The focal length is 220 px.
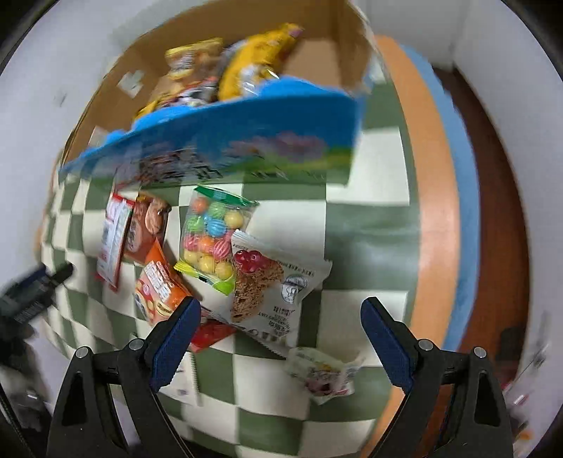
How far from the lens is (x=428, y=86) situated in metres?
0.170

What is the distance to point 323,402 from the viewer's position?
0.162m

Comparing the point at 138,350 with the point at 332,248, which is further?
the point at 332,248

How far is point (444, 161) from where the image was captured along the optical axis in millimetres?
155

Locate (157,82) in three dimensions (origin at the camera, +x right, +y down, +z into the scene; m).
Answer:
(-0.228, -0.293, 0.279)

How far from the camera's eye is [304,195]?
0.187 meters

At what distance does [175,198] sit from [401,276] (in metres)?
0.241

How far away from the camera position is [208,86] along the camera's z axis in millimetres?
184

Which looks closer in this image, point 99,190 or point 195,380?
point 195,380

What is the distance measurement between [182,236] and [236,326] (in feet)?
0.345

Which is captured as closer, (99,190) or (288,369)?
(288,369)

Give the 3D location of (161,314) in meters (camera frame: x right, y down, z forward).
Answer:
(-0.121, 0.078, 0.191)

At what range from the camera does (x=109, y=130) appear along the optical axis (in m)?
0.221

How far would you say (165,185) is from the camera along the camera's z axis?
0.224 m

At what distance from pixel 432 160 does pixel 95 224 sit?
0.453m

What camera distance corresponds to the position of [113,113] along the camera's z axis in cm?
21.9
